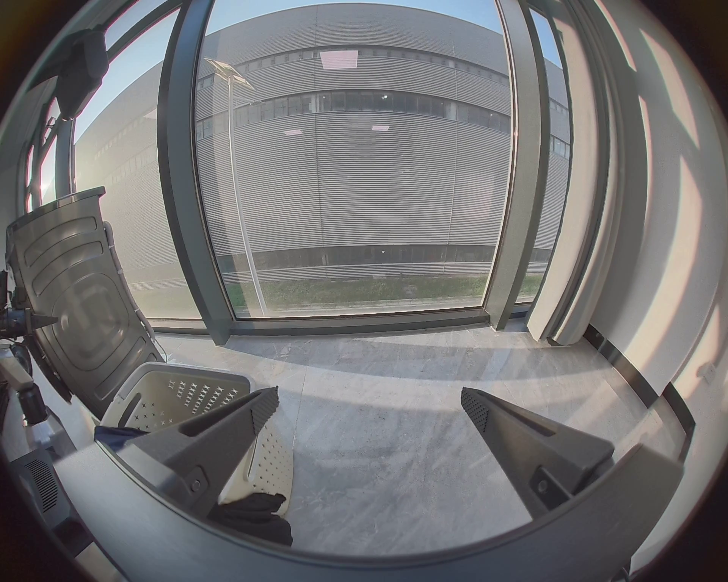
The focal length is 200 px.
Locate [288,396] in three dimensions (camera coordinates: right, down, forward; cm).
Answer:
(-28.0, 39.0, 65.2)

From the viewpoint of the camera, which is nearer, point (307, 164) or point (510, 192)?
point (307, 164)

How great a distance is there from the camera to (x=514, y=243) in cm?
77.5

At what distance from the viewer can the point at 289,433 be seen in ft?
1.726

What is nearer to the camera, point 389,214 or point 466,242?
point 389,214

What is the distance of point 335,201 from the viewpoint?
0.756 m

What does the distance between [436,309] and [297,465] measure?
940 millimetres

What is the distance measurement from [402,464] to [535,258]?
3.661ft

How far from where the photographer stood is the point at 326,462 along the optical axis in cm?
45.3

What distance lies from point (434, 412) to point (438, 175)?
91.5 centimetres

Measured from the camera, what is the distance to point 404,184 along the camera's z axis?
74.2 cm

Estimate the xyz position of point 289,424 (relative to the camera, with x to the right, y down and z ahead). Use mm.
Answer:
(-247, 443, 554)

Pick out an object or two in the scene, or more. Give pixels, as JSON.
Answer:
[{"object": "dark skirting", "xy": [629, 370]}]

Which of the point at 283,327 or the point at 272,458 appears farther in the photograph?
the point at 283,327

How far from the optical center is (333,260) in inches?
34.61

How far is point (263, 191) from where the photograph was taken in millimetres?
708

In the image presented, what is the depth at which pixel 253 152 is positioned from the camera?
0.625 m

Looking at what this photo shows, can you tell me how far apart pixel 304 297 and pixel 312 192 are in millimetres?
495
